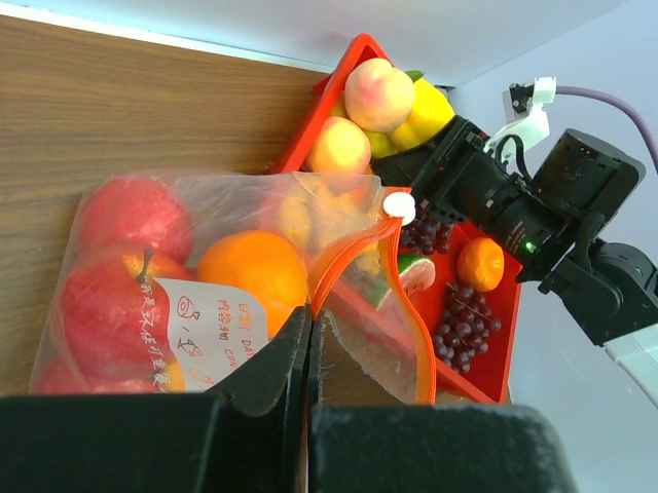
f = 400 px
depth reading for the spot at pixel x=485, y=85 = 730 mm.
camera range to the spot at pixel x=300, y=60 = 508 mm.
estimated depth of the spot at pixel x=480, y=68 = 697 mm.
